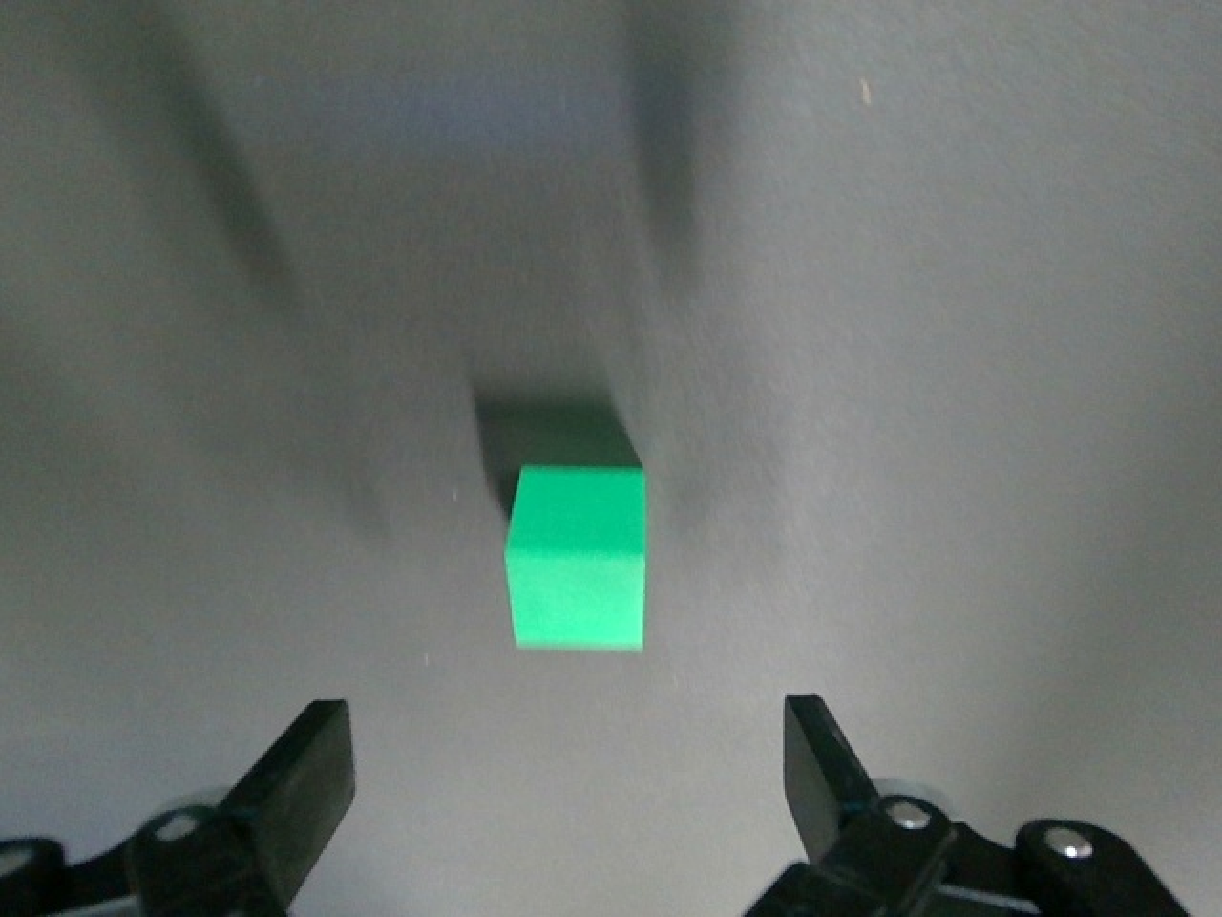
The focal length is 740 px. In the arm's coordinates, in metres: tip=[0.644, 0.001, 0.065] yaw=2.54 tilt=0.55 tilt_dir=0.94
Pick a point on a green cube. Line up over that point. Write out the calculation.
Green cube: at (575, 549)
Where the gripper would land: (578, 618)
Error right in the picture ≈ 0.001 m
Error up in the picture ≈ 0.022 m
Picture right, in the arm's axes = (cos(yaw), sin(yaw)) = (cos(2.54), sin(2.54)) = (-0.824, 0.566)
Picture up, in the arm's axes = (-sin(yaw), cos(yaw)) = (-0.566, -0.824)
Move = error right · picture right + error up · picture up = 0.001 · (-0.824, 0.566) + 0.022 · (-0.566, -0.824) = (-0.013, -0.018) m
New position = tip + move = (0.644, 0.001) + (-0.013, -0.018) = (0.631, -0.017) m
Length of the move = √((-0.013)² + (-0.018)²) = 0.022 m
Lined up before moving (within 0.02 m)? 0.022 ≥ 0.02, so no
